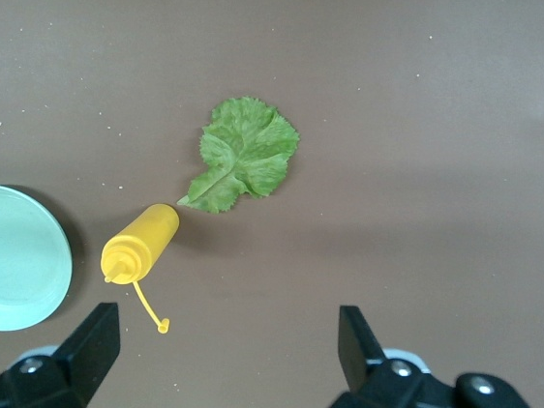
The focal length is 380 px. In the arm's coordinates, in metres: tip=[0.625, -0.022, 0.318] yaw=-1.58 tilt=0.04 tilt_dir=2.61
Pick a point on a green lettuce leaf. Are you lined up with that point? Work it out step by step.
Green lettuce leaf: pixel (249, 142)
Spot straight below the gripper: (250, 188)
Offset right in the image ≈ -0.001 m
Offset up in the image ≈ 0.057 m
Image right, in the arm's axes = (cos(yaw), sin(yaw)) = (cos(-1.58), sin(-1.58)) = (-0.009, -1.000)
Image up, in the arm's axes = (-sin(yaw), cos(yaw)) = (1.000, -0.009)
Move = offset right * image right + offset up * image up = -0.001 * (-0.009, -1.000) + 0.057 * (1.000, -0.009) = (0.057, 0.000) m
Target = tip + move = (0.625, -0.022) + (0.057, 0.000) = (0.682, -0.022) m
Length of the move = sqrt(0.057^2 + 0.000^2) = 0.057 m
Lined up (within 0.02 m)? 0.057 >= 0.02, so no
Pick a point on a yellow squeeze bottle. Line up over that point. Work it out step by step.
Yellow squeeze bottle: pixel (131, 253)
Spot straight below the gripper: (250, 188)
Offset right in the image ≈ -0.106 m
Offset up in the image ≈ -0.035 m
Image right, in the arm's axes = (cos(yaw), sin(yaw)) = (cos(-1.58), sin(-1.58)) = (-0.009, -1.000)
Image up, in the arm's axes = (-sin(yaw), cos(yaw)) = (1.000, -0.009)
Move = offset right * image right + offset up * image up = -0.106 * (-0.009, -1.000) + (-0.035) * (1.000, -0.009) = (-0.034, 0.106) m
Target = tip + move = (0.625, -0.022) + (-0.034, 0.106) = (0.591, 0.084) m
Length of the move = sqrt((-0.034)^2 + 0.106^2) = 0.111 m
Lined up to begin with (within 0.02 m)? 0.111 >= 0.02, so no
